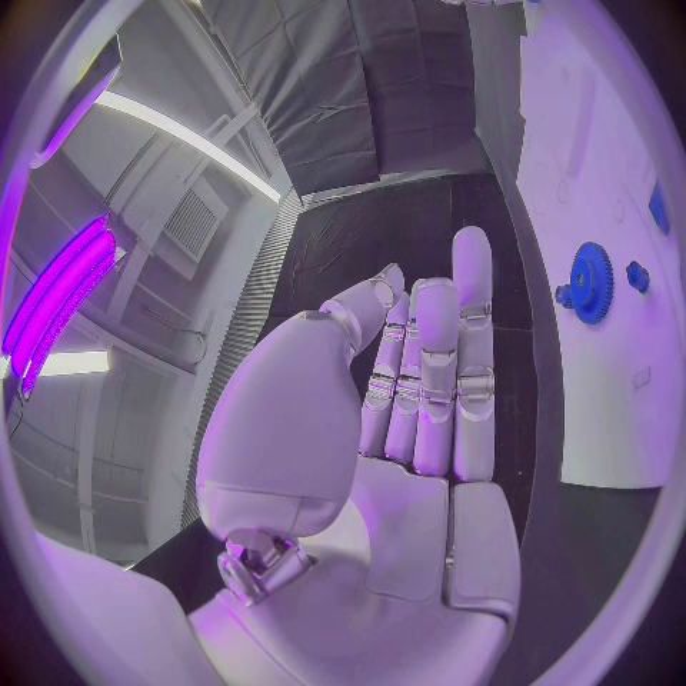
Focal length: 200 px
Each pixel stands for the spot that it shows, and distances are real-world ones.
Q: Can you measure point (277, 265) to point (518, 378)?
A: ~1436 mm
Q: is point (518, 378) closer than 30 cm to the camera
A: no
